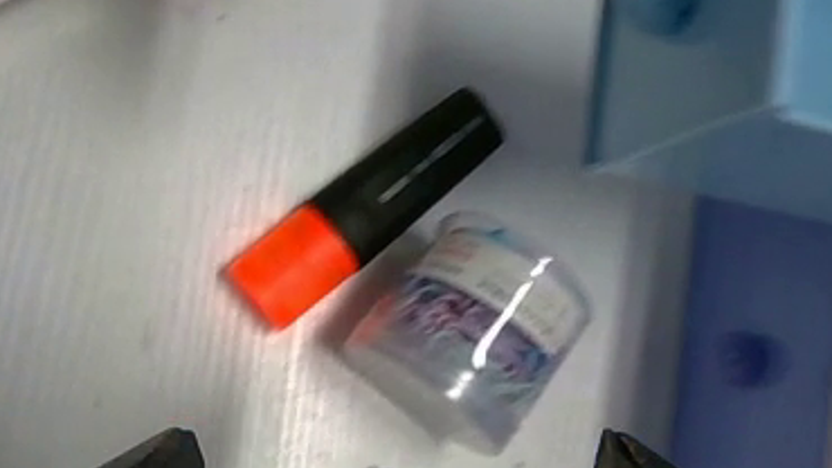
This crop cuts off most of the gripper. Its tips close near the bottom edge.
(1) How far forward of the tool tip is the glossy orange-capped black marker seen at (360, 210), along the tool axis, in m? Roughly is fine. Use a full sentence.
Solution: The approach-axis offset between the TCP and the glossy orange-capped black marker seen at (360, 210) is 0.13 m.
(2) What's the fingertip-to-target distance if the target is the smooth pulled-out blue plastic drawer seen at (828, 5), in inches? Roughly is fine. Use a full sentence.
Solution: The gap from the gripper tips to the smooth pulled-out blue plastic drawer seen at (828, 5) is around 8 in.
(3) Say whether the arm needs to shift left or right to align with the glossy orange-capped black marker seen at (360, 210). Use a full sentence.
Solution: Relative to the gripper, the glossy orange-capped black marker seen at (360, 210) is on the left.
